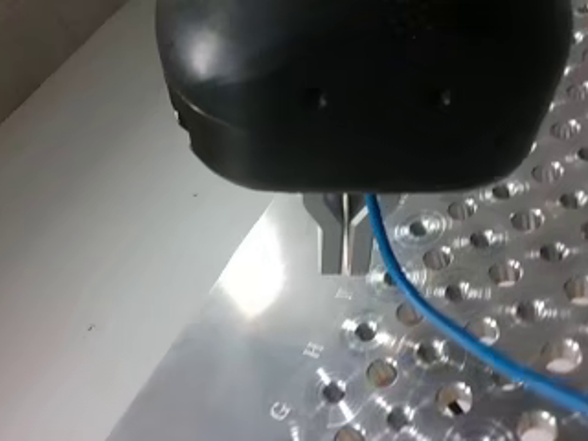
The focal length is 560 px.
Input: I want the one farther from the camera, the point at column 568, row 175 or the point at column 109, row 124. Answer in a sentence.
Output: Of the point at column 568, row 175 and the point at column 109, row 124, the one with the larger depth is the point at column 109, row 124.
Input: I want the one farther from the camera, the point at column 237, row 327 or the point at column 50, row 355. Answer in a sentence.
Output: Of the point at column 237, row 327 and the point at column 50, row 355, the one with the larger depth is the point at column 50, row 355.
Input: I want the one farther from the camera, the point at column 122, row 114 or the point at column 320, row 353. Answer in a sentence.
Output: Of the point at column 122, row 114 and the point at column 320, row 353, the one with the larger depth is the point at column 122, row 114.
